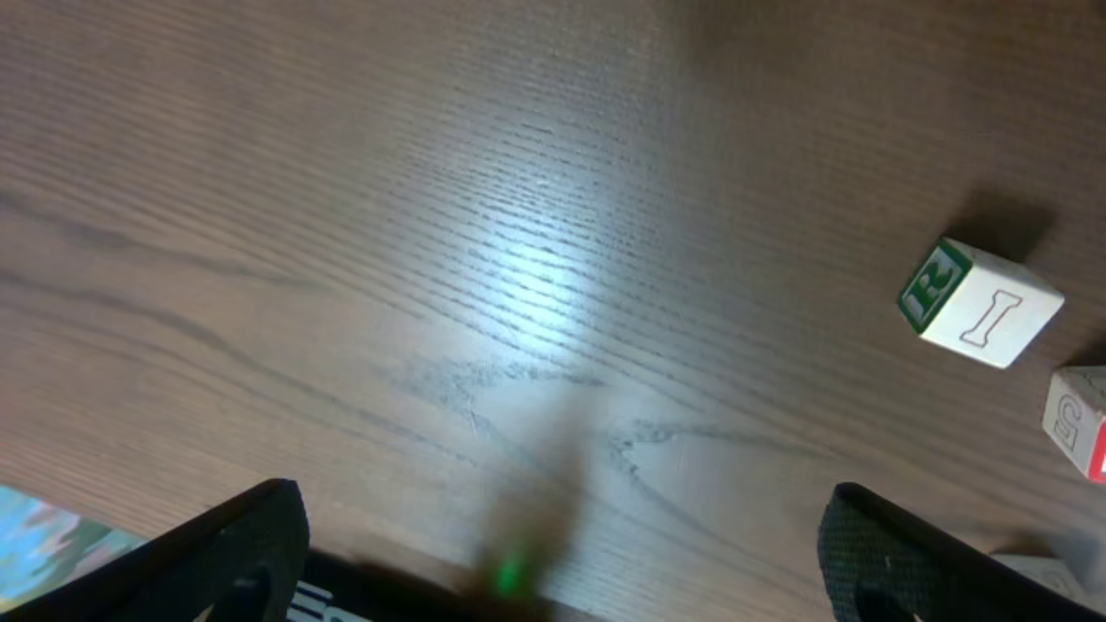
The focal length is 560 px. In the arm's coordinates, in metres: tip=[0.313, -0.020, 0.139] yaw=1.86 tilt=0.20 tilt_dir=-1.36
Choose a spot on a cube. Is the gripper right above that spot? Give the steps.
Cube: at (977, 303)
Going straight down, the gripper lands at: (628, 240)
Error right in the image ~ 0.116 m
Error up in the image ~ -0.001 m
Image right, in the arm's axes = (cos(yaw), sin(yaw)) = (cos(1.86), sin(1.86)) = (-0.285, 0.958)
Image up, in the arm's axes = (-sin(yaw), cos(yaw)) = (-0.958, -0.285)
Move = error right * image right + error up * image up = 0.116 * (-0.285, 0.958) + (-0.001) * (-0.958, -0.285) = (-0.032, 0.111) m
Target = tip + move = (0.313, -0.020) + (-0.032, 0.111) = (0.281, 0.091) m
Distance to move = sqrt((-0.032)**2 + 0.111**2) = 0.116 m
Lined up (within 0.02 m)? 0.116 >= 0.02, so no
